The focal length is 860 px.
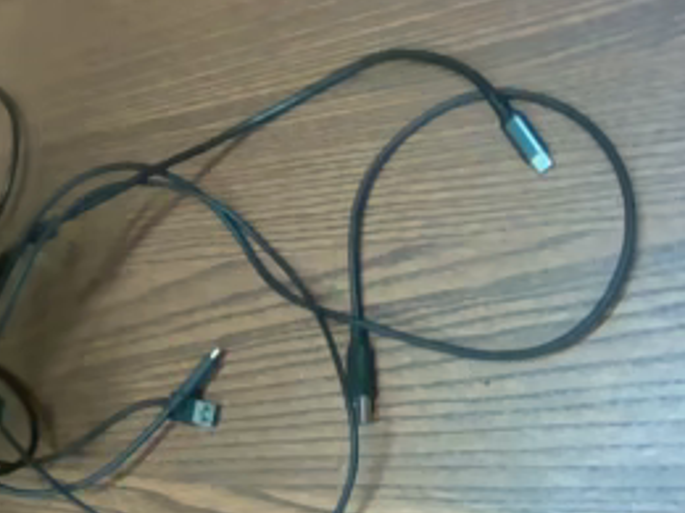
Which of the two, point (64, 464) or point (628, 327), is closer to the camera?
point (628, 327)

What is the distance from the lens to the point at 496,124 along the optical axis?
41.7 cm

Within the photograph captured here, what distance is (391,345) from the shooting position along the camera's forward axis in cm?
41.3

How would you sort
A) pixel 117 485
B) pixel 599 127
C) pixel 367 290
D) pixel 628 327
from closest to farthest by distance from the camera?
pixel 628 327
pixel 599 127
pixel 367 290
pixel 117 485

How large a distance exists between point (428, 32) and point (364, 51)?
34 millimetres

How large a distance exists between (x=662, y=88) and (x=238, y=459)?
25.9cm

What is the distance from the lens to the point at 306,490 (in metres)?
0.413

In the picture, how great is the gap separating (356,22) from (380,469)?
0.757 feet

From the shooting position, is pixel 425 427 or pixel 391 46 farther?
pixel 391 46

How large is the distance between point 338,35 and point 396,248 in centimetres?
12.4

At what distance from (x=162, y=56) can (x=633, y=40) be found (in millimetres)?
263

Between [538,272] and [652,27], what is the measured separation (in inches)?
4.55

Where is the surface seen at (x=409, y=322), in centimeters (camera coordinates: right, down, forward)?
(3.0, 3.1, 41.2)

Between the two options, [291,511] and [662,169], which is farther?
[291,511]

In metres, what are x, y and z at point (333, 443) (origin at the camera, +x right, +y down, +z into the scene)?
(-0.006, 0.090, 0.413)

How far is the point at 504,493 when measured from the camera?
1.236ft

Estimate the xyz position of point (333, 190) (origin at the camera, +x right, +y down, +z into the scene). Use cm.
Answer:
(-0.7, -3.3, 44.5)

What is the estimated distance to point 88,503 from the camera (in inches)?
18.30

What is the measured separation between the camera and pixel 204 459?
44.0 cm

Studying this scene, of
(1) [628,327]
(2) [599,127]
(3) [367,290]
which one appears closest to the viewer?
(1) [628,327]

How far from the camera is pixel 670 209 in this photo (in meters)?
0.378

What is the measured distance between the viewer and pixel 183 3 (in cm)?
51.9

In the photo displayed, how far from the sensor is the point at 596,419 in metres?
0.369
